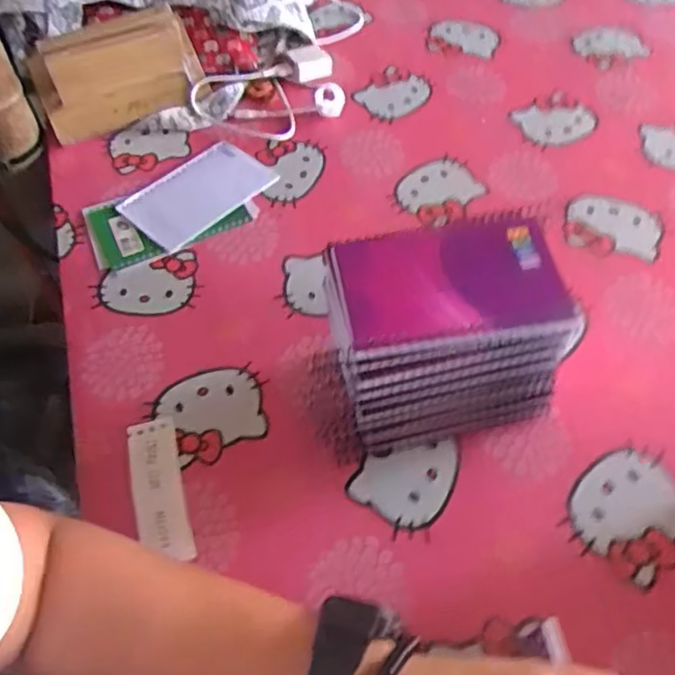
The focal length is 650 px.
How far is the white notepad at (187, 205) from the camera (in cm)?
60.8
